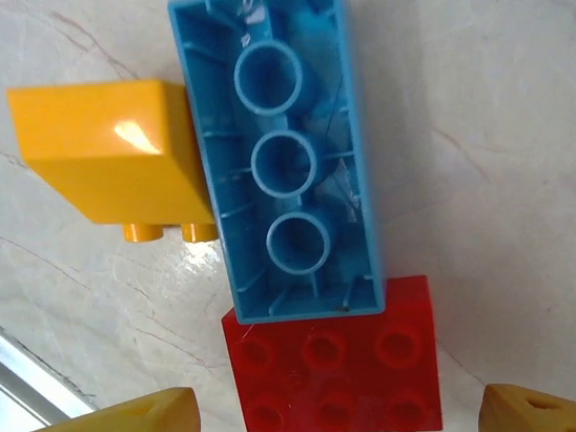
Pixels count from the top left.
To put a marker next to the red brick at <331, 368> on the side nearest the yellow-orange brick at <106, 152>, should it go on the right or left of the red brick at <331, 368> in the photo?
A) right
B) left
B
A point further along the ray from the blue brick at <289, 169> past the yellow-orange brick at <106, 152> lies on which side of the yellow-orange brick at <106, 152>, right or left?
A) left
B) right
A
